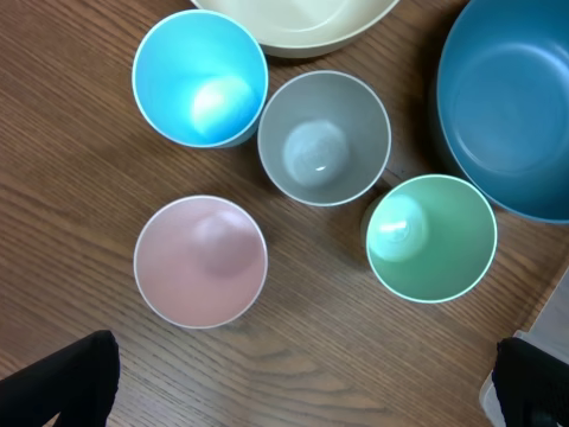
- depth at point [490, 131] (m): 0.297
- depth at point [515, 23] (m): 0.278
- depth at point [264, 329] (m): 0.310
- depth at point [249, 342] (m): 0.311
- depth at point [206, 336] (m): 0.312
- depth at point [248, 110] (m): 0.300
